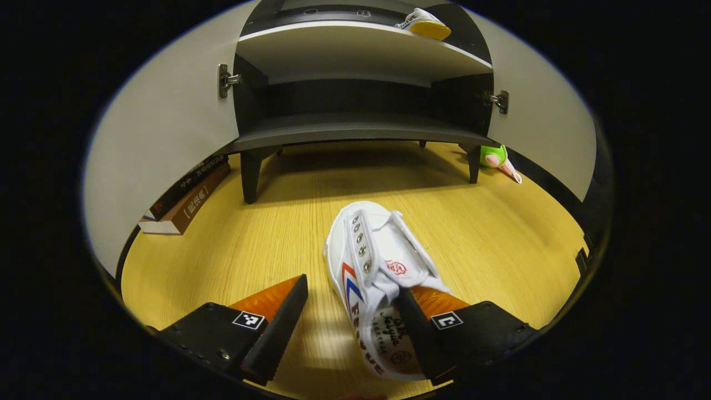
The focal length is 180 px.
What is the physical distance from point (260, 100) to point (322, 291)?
0.41 meters

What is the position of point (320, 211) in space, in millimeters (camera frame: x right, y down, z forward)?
(-50, 15, 255)

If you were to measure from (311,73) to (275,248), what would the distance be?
0.43 meters

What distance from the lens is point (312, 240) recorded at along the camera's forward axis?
211 millimetres

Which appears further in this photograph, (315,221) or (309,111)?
(309,111)

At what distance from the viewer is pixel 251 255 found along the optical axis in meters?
0.18

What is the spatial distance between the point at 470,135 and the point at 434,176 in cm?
13.0

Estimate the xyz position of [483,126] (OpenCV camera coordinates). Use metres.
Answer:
(0.258, -0.173, 0.253)

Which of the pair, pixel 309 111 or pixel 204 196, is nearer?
pixel 204 196

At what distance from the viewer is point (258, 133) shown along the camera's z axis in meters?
0.21

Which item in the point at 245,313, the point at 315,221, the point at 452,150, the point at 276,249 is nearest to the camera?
the point at 245,313

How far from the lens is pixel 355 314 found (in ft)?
0.35

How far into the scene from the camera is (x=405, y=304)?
105 mm

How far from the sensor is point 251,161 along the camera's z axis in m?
0.23

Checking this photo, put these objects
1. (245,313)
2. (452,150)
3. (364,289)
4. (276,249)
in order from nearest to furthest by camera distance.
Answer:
(245,313), (364,289), (276,249), (452,150)

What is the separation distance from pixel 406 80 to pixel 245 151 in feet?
1.44

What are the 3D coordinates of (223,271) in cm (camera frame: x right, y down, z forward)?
(-16.1, 9.6, 15.8)

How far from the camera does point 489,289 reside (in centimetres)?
13.6

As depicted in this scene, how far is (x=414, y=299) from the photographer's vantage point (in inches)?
3.96

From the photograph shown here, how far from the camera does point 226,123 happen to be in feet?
0.50

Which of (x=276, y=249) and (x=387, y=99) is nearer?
(x=276, y=249)

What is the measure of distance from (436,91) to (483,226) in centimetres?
42.1

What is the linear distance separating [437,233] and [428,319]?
0.16 meters
